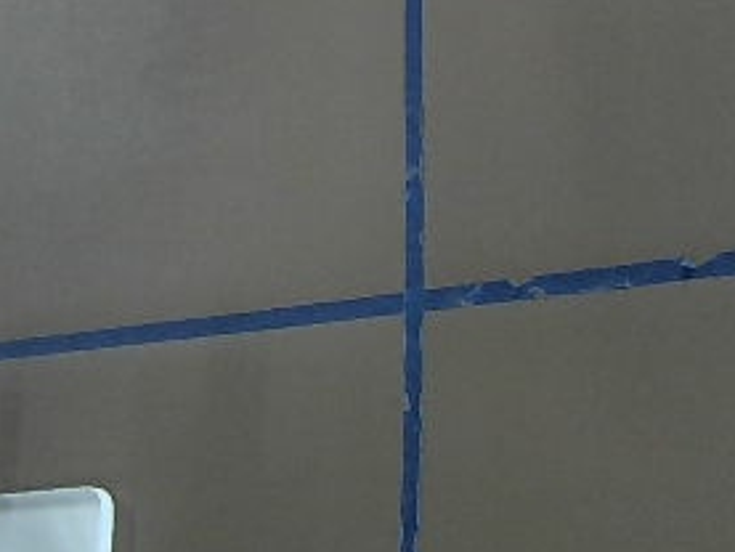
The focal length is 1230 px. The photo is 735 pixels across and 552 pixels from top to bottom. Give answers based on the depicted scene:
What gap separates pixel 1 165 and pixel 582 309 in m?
0.38

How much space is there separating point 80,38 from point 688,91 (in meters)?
0.38

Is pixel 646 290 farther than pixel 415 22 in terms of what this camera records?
No

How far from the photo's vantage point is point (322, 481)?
0.56 m

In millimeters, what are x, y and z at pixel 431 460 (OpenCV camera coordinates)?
(27, 78, 533)

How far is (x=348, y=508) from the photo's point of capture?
550 millimetres

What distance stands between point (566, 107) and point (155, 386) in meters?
0.25

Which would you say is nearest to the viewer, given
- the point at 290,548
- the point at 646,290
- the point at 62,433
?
the point at 646,290

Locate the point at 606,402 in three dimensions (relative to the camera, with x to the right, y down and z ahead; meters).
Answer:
(0.096, 0.050, 0.496)

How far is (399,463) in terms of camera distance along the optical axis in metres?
0.54

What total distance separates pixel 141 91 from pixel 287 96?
101 millimetres

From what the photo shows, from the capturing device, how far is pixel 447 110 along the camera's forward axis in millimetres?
568

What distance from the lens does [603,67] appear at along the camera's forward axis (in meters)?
0.53

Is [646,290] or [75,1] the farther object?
[75,1]

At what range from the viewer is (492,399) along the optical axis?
524mm

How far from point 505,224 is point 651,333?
0.08m

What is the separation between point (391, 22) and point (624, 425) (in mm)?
232

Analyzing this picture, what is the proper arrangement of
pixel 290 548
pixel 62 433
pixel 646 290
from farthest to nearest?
1. pixel 62 433
2. pixel 290 548
3. pixel 646 290

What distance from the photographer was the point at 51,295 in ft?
2.23

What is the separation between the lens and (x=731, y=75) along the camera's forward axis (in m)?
0.50

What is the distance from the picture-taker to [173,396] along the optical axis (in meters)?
0.62

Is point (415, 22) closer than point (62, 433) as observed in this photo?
Yes

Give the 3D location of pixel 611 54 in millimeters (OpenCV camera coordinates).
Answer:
(107, -97, 528)
